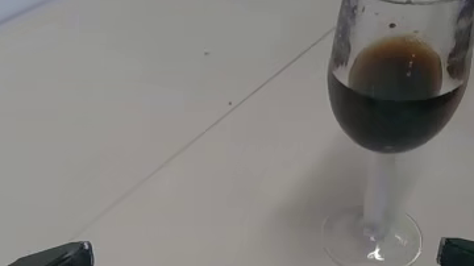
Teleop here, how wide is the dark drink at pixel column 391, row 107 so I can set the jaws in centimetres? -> Approximately 5.7 cm.
